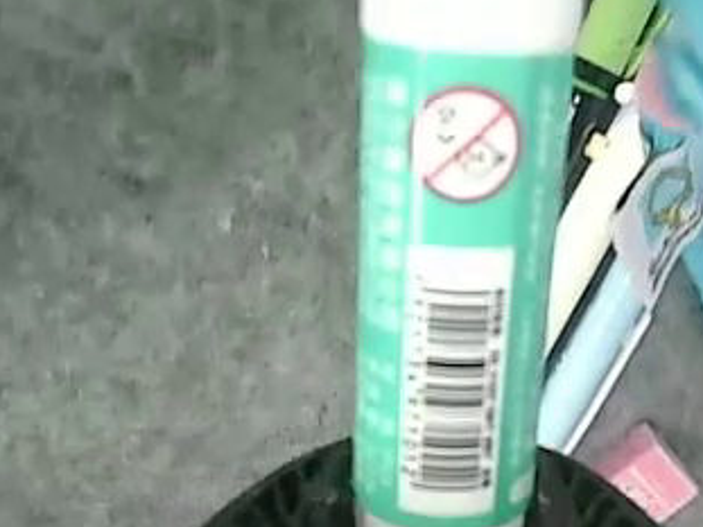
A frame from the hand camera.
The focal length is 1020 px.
Measured from the camera, the spot at pixel <466, 53> is 10.0cm away.
In this image, the depth of the spot at pixel <12, 455> is roughly 25.8cm.
The camera is separated from the spot at pixel <222, 80> by 23.6cm.
Along the camera's viewing axis, the spot at pixel <231, 168> is 23.9cm out.
